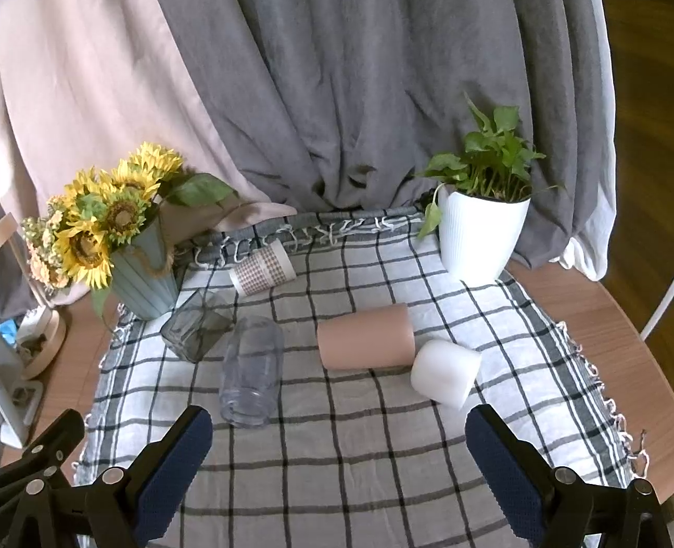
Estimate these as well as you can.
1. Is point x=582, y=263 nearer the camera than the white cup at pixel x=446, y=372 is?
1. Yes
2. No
2
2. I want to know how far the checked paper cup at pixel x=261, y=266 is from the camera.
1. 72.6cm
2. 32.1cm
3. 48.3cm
3
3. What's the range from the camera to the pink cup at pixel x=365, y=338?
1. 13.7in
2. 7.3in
1
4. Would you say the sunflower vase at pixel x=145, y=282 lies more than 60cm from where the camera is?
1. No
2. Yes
1
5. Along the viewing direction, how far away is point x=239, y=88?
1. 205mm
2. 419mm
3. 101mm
2
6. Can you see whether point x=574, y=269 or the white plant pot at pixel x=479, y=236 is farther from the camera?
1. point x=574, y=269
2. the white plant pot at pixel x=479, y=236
1
